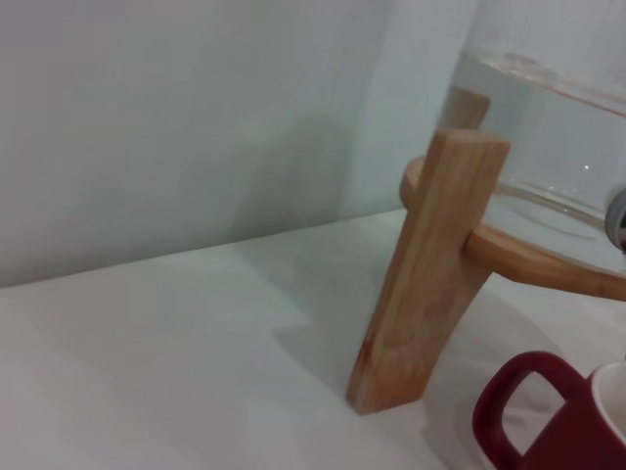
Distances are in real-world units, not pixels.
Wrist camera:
Compute the norm of the vector from the spot at x=210, y=53 to the spot at x=445, y=180. 16.5cm
Let me know the depth of the spot at x=129, y=356. 28.3cm
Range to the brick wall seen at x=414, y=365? No brick wall in view
Is there a wooden stand in this image? Yes
